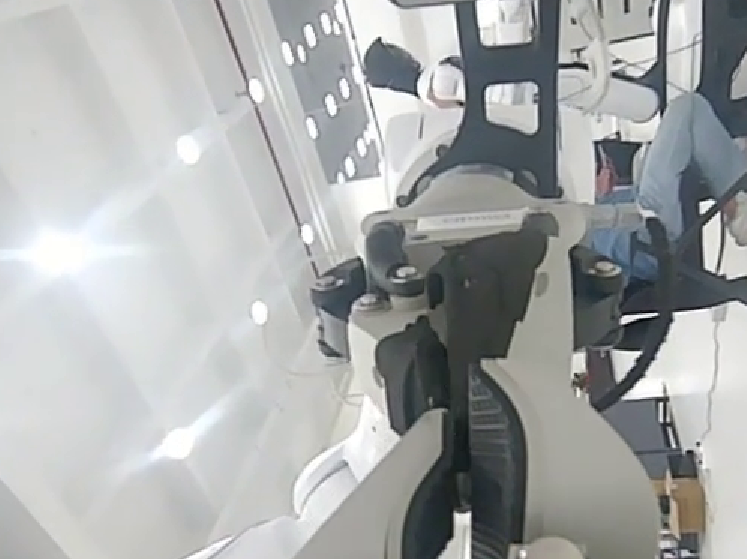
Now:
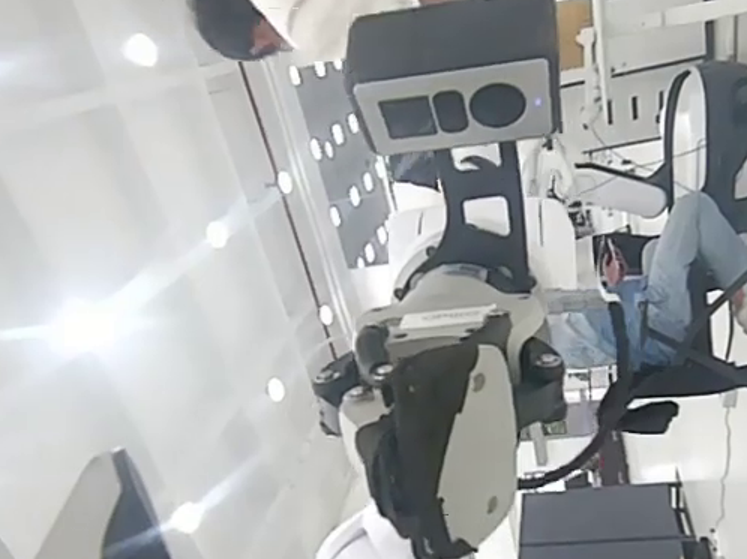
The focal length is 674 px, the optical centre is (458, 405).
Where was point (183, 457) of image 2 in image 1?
[170, 385]
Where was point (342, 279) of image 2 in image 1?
[323, 196]
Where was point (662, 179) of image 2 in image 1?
[654, 79]
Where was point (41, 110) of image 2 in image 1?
out of view
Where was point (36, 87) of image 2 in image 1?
out of view
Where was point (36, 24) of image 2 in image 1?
out of view
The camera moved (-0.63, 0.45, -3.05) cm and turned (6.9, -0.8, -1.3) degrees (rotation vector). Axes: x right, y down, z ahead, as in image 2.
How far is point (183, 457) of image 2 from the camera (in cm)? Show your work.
Same point in image 1: (170, 385)
Lens distortion: small
Without the rotation = (170, 385) rotated by (-6.9, 0.8, 1.3) degrees = (180, 460)
Parallax in x = 180 - 183 = -3 px, too small to triangulate
Depth by eye ≈ 522.1 cm
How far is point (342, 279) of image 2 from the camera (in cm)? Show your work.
Same point in image 1: (323, 196)
Lens distortion: small
Without the rotation = (323, 196) rotated by (-6.9, 0.8, 1.3) degrees = (340, 280)
Parallax in x = 340 - 342 = -2 px, too small to triangulate
Depth by eye ≈ 693.8 cm
